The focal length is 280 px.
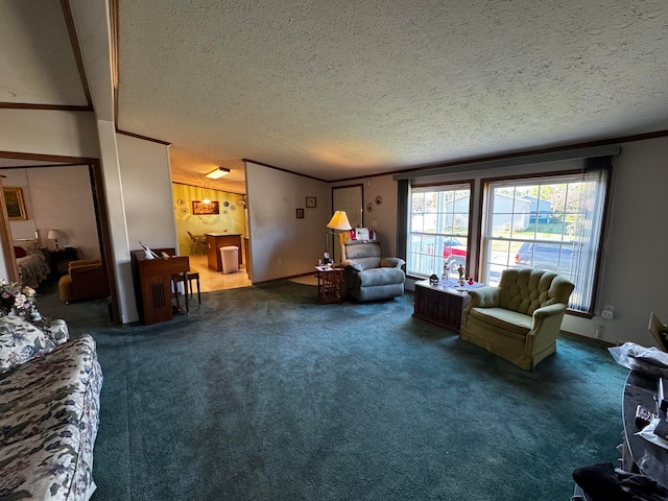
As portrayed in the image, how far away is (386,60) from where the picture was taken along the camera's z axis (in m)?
1.99

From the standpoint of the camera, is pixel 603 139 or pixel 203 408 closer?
pixel 203 408

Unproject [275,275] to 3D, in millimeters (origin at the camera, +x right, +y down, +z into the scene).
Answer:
(-1307, 543, 6258)

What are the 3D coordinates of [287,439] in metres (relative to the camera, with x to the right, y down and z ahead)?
(-0.30, 1.24, 1.85)

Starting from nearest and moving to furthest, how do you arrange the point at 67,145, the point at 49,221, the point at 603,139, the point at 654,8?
the point at 654,8, the point at 603,139, the point at 67,145, the point at 49,221

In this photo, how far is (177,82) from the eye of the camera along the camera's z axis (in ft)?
8.69

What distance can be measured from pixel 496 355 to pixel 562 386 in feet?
1.87

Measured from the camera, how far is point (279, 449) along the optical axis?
1774 millimetres

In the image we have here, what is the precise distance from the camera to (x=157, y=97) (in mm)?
3010

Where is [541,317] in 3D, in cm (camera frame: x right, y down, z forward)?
(186, 61, 254)

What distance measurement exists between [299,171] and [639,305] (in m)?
5.53

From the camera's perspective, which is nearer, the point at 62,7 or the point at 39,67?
the point at 62,7

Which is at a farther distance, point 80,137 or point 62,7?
point 80,137

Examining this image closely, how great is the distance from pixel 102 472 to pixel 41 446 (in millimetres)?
507

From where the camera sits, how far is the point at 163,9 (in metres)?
1.75

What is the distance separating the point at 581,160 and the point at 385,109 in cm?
227

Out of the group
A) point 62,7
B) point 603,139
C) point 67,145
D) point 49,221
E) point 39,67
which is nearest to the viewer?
point 62,7

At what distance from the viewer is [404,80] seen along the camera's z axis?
2227mm

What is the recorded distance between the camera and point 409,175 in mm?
4824

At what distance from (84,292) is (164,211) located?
193cm

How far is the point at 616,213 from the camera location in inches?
115

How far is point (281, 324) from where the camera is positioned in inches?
148

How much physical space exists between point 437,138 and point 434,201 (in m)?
1.61
